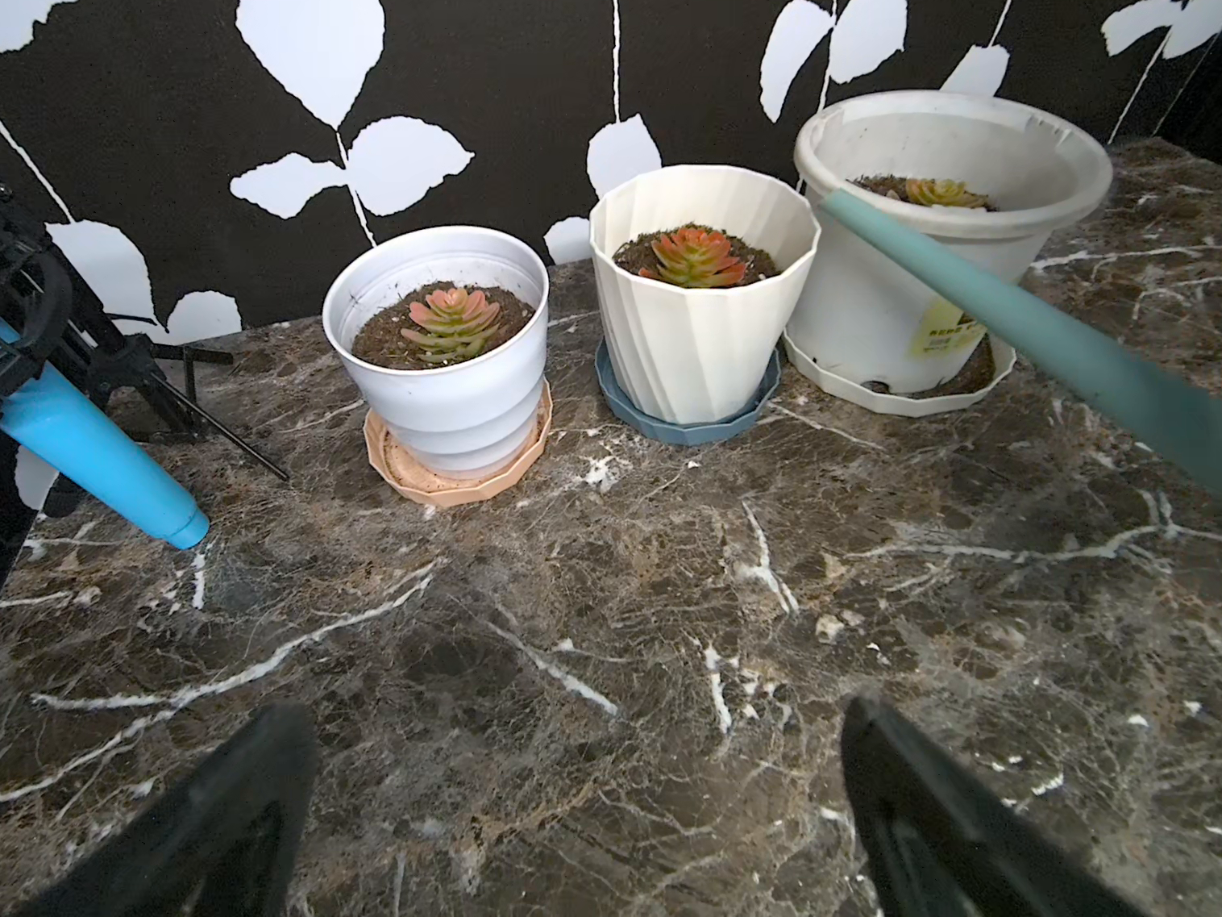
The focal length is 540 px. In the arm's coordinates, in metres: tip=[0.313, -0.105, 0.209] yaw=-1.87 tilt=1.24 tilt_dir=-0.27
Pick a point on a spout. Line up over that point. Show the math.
Spout: pixel (1149, 401)
Where the gripper would land: (611, 877)
Offset right in the image ≈ 0.202 m
Offset up in the image ≈ 0.108 m
Image right, in the arm's axes = (cos(yaw), sin(yaw)) = (cos(-1.87), sin(-1.87)) = (-0.295, -0.956)
Image up, in the arm's axes = (-sin(yaw), cos(yaw)) = (0.956, -0.295)
Move = offset right × image right + offset up × image up = 0.202 × (-0.295, -0.956) + 0.108 × (0.956, -0.295) = (0.044, -0.225) m
Target = tip + move = (0.313, -0.105) + (0.044, -0.225) = (0.357, -0.330) m
Length of the move = √(0.044² + (-0.225)²) = 0.229 m
Lined up before the move (within 0.02 m)? 0.229 ≥ 0.02, so no
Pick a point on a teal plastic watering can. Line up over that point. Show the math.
Teal plastic watering can: pixel (1209, 431)
Where the gripper would land: (611, 877)
Offset right in the image ≈ 0.211 m
Offset up in the image ≈ 0.093 m
Image right, in the arm's axes = (cos(yaw), sin(yaw)) = (cos(-1.87), sin(-1.87)) = (-0.295, -0.956)
Image up, in the arm's axes = (-sin(yaw), cos(yaw)) = (0.956, -0.295)
Move = offset right × image right + offset up × image up = 0.211 × (-0.295, -0.956) + 0.093 × (0.956, -0.295) = (0.027, -0.229) m
Target = tip + move = (0.313, -0.105) + (0.027, -0.229) = (0.340, -0.334) m
Length of the move = √(0.027² + (-0.229)²) = 0.231 m
Lined up before the move (within 0.02 m)? 0.231 ≥ 0.02, so no
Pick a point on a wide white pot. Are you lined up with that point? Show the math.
Wide white pot: pixel (693, 340)
Where the gripper would land: (611, 877)
Offset right in the image ≈ 0.061 m
Offset up in the image ≈ 0.218 m
Image right, in the arm's axes = (cos(yaw), sin(yaw)) = (cos(-1.87), sin(-1.87)) = (-0.295, -0.956)
Image up, in the arm's axes = (-sin(yaw), cos(yaw)) = (0.956, -0.295)
Move = offset right × image right + offset up × image up = 0.061 × (-0.295, -0.956) + 0.218 × (0.956, -0.295) = (0.190, -0.123) m
Target = tip + move = (0.313, -0.105) + (0.190, -0.123) = (0.503, -0.228) m
Length of the move = √(0.190² + (-0.123)²) = 0.226 m
Lined up (within 0.02 m)? 0.226 ≥ 0.02, so no
